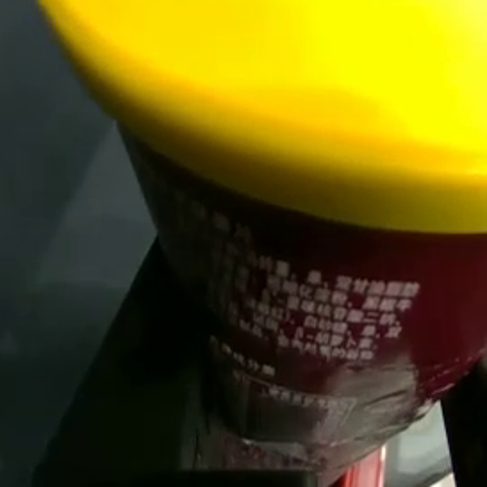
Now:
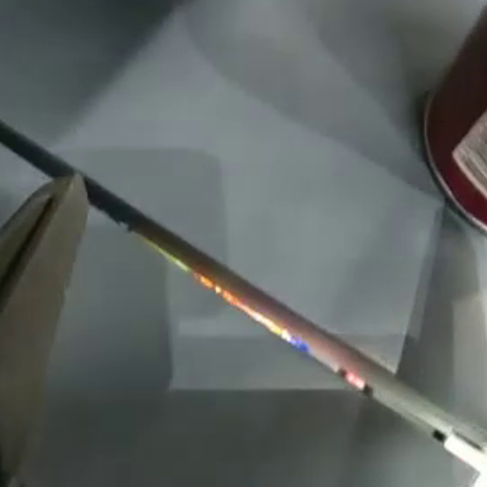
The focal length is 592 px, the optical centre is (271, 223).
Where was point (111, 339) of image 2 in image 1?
out of view
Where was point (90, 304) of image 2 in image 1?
out of view
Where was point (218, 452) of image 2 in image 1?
out of view
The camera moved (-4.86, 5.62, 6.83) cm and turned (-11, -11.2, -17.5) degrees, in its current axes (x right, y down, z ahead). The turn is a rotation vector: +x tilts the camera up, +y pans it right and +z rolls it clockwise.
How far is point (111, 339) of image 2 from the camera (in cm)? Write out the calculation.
Same point in image 1: out of view, so can't triangulate
Estimated depth ≈ 14.4 cm
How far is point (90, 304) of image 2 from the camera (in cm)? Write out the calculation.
Same point in image 1: out of view, so can't triangulate
Estimated depth ≈ 14.7 cm
